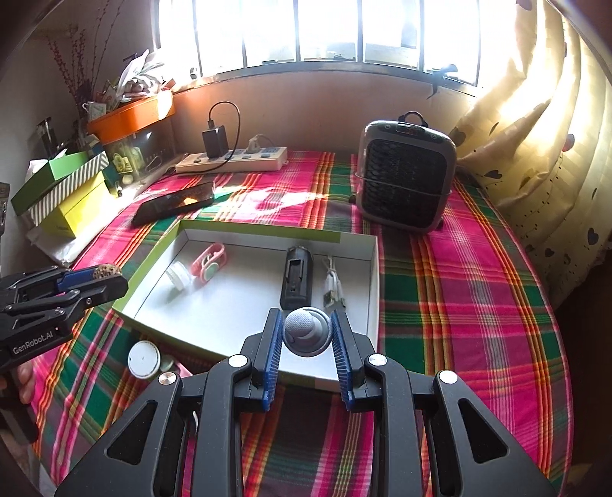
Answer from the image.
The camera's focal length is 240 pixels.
camera range to the grey heater near x=407, y=176: 24cm.
depth to the black charger near x=296, y=281: 21cm.
farther from lens, the white round lid near x=144, y=359 or the point at x=223, y=233: The point at x=223, y=233.
farther from camera (the walnut near x=107, y=270 vs the point at x=173, y=167): The point at x=173, y=167.
the point at x=326, y=248 range from camera: 25cm.
nearer to lens (the point at x=383, y=152 / the point at x=257, y=80): The point at x=383, y=152.
the point at x=450, y=332 depth estimate: 18cm.
